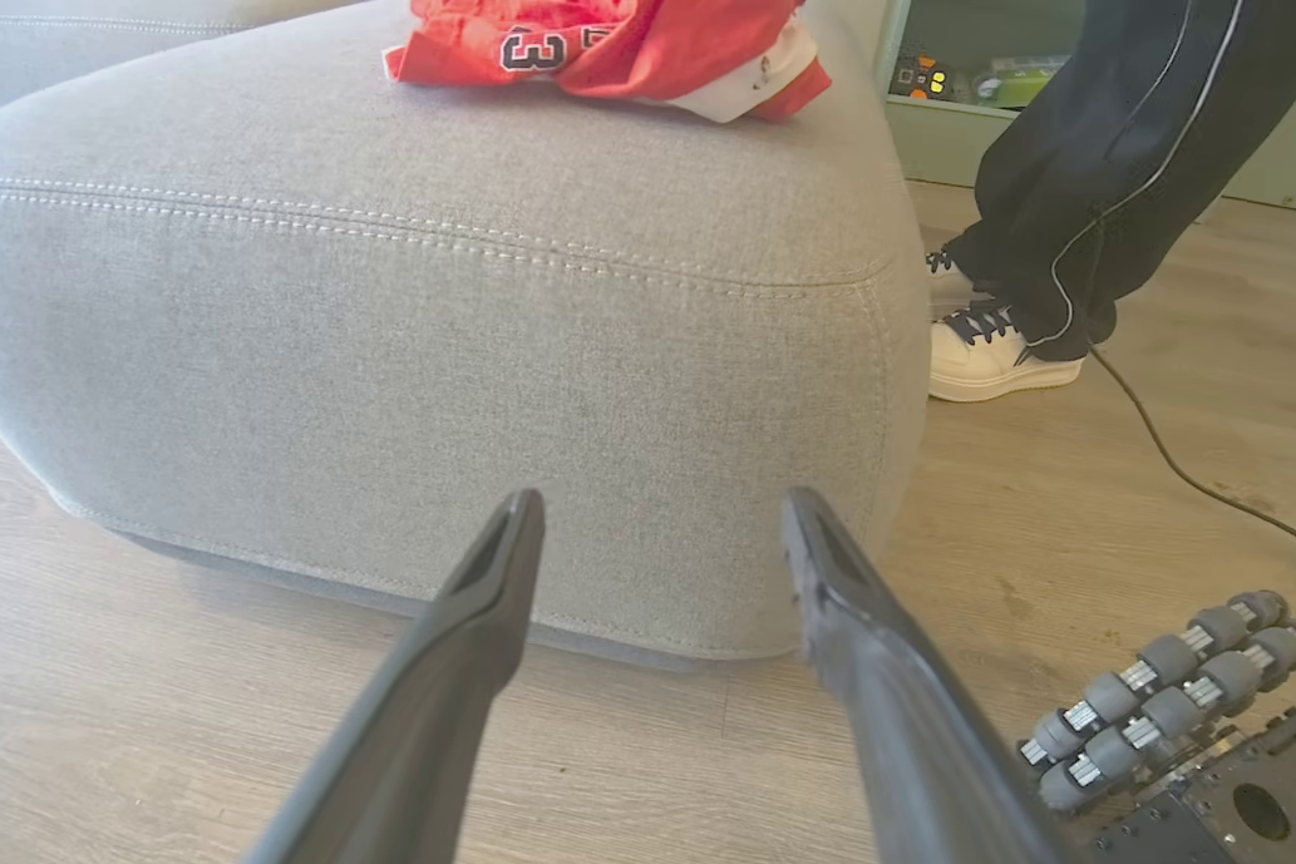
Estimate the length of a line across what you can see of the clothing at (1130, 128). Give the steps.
True span ≈ 20.4 cm
Edge pixels: (1059, 72), (1216, 196)
Span in pixels = √((1216 − 1059)² + (196 − 72)²) = 200 px
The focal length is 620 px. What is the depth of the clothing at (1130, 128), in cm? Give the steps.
Depth = focal length × true span / span in pixels = 620 × 20.4 / 200 = 63.2 cm
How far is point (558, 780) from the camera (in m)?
0.41
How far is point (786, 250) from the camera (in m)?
0.25
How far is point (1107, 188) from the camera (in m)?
0.62
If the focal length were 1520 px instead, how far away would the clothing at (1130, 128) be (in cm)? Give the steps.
Depth = focal length × true span / span in pixels = 1520 × 20.4 / 200 = 155.0 cm
